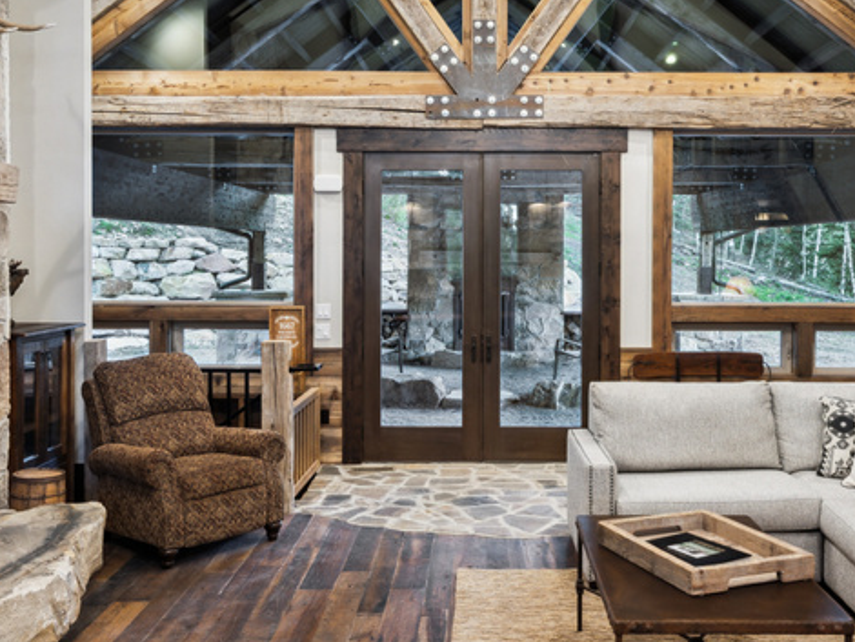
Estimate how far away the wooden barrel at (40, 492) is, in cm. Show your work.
Edge pixels: (9, 489), (65, 489)
Physical size ≈ 25.2 cm
Apparent size = 65 − 9 = 56 px
Focal length ≈ 930 px
Distance = focal length × physical size / apparent size = 930 × 25.2 / 56 = 418.5 cm
